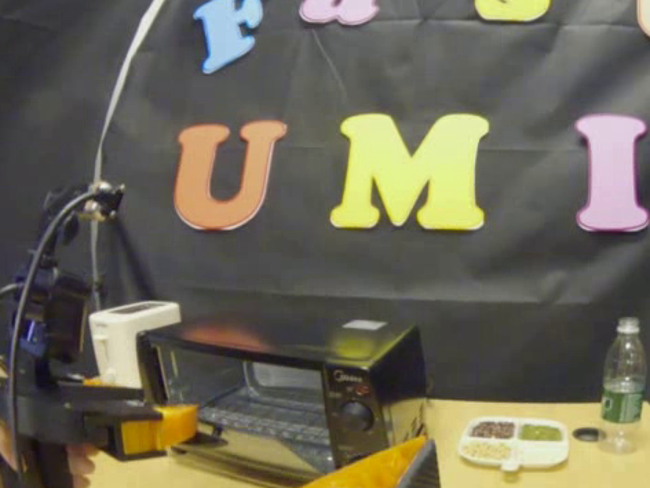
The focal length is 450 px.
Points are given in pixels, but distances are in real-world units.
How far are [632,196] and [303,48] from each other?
3.104 feet

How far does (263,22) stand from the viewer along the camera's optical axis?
1172 millimetres

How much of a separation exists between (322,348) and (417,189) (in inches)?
22.72

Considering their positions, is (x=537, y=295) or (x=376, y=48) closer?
(x=537, y=295)

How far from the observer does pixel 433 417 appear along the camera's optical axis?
0.673m

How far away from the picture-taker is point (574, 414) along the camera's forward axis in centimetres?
58.3

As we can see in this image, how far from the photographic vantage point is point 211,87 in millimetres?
1180

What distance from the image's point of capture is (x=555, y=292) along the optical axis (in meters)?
0.805

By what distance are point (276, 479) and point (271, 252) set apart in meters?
0.636

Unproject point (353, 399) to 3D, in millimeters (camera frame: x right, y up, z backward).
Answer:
(18, -175, -431)

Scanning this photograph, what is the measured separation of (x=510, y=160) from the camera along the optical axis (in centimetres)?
88.6

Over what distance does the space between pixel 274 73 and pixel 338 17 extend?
246mm

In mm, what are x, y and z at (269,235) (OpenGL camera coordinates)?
(-138, 25, -1069)

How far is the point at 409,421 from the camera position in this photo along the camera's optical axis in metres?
0.523

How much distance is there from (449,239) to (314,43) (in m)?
0.715

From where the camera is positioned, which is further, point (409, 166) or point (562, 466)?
point (409, 166)

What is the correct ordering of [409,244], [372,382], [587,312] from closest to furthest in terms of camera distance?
1. [372,382]
2. [587,312]
3. [409,244]

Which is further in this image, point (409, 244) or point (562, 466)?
point (409, 244)

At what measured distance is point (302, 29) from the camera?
112.4 cm

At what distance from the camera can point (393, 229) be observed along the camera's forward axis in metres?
0.973

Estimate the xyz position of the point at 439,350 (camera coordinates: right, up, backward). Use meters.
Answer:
(0.237, -0.258, -0.895)

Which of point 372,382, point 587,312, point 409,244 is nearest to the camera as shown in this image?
point 372,382

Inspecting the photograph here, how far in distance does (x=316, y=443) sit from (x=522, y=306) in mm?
543
